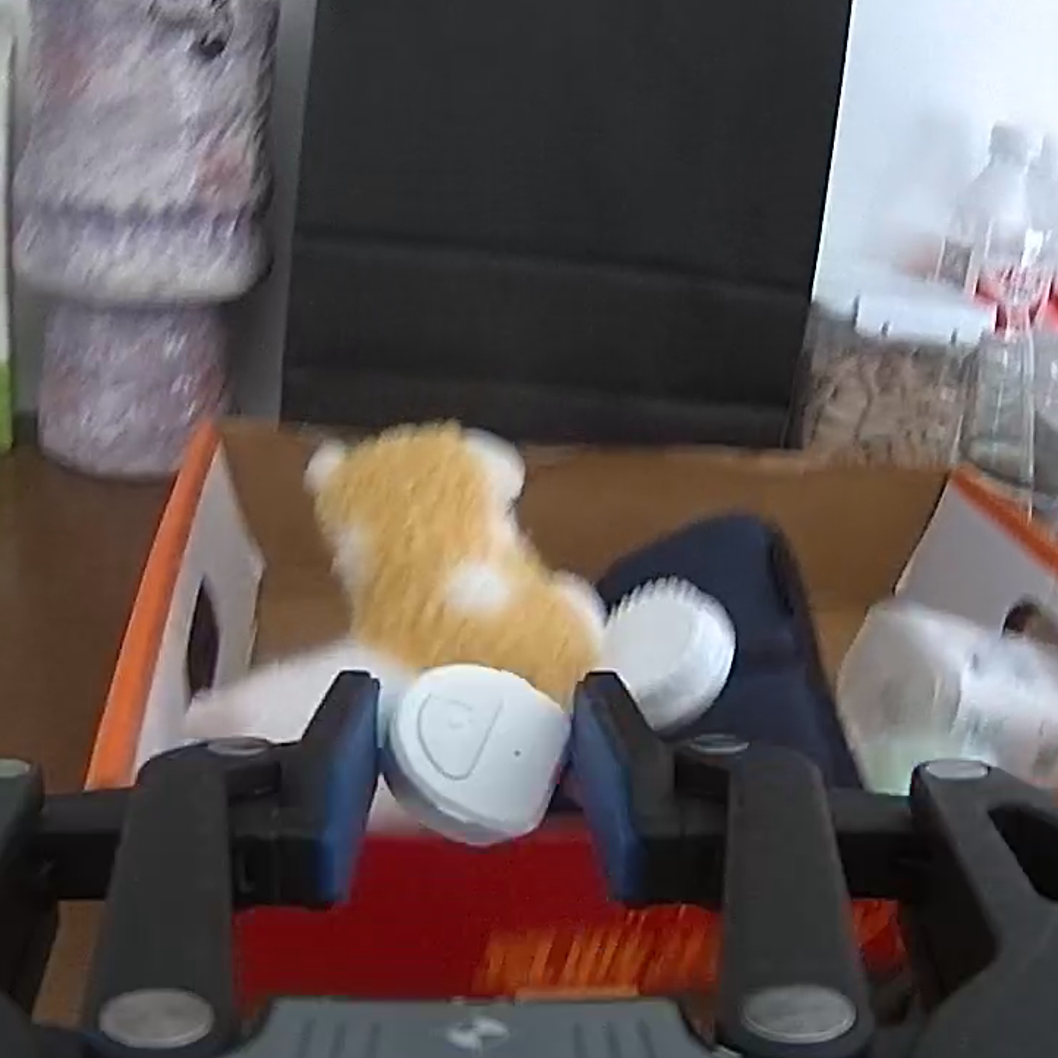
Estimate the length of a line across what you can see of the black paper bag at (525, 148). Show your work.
Physical span ≈ 25.4 cm
Edges: (299, 120), (828, 187)
Span in the image = √((828 - 299)² + (187 - 120)²) = 533 px
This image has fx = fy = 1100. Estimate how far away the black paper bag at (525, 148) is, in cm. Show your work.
Distance = focal length × physical span / span in the image = 1100 × 25.4 / 533 = 52.4 cm
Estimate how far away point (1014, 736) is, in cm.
31.3
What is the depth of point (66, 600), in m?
0.422
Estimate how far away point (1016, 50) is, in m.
0.605
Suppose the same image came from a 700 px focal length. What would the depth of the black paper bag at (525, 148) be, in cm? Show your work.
Distance = focal length × physical span / span in the image = 700 × 25.4 / 533 = 33.4 cm
